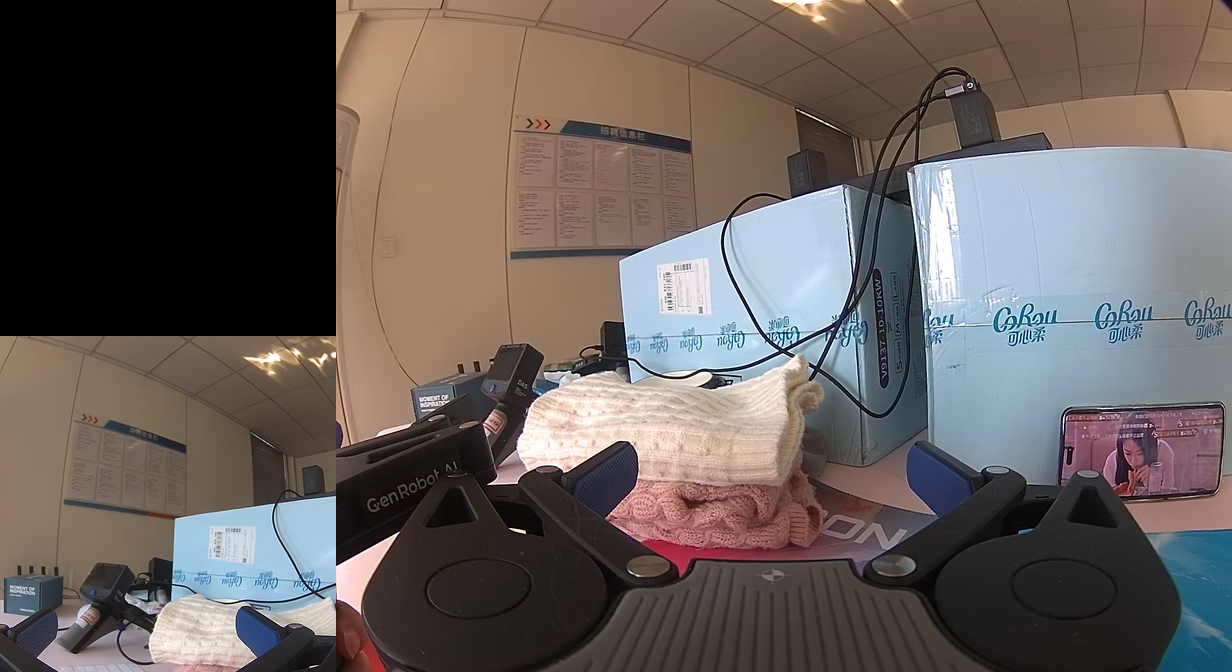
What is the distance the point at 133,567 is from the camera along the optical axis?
2233 millimetres

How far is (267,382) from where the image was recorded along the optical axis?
2.54m

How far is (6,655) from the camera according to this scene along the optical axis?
0.07m

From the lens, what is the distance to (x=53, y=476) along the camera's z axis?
191.8cm

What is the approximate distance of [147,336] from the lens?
2.04 meters

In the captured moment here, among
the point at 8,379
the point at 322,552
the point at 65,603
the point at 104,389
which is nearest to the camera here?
the point at 322,552

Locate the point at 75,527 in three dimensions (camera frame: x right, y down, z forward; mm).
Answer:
(-690, 164, 1970)

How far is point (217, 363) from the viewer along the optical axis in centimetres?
235.4

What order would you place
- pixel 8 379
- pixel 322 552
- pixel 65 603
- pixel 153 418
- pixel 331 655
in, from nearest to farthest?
pixel 331 655 → pixel 322 552 → pixel 65 603 → pixel 8 379 → pixel 153 418

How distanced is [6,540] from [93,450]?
3.239 ft

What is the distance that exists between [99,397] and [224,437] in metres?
1.59

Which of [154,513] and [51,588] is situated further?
[154,513]

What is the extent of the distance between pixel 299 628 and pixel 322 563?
37.8 centimetres

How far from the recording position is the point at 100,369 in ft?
7.52

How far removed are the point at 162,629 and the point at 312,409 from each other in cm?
336.4

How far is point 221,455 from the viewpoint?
123.33 inches

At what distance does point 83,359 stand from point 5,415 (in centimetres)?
90.6

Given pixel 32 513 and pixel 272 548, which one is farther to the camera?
pixel 32 513

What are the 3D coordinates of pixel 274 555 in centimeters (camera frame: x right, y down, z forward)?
(20.1, 9.2, 48.4)

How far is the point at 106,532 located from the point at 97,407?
1078 millimetres

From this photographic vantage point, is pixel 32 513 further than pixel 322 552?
Yes

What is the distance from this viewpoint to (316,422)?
3.11 metres

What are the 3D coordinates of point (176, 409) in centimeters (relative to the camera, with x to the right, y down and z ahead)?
(9.5, -100.7, 279.5)
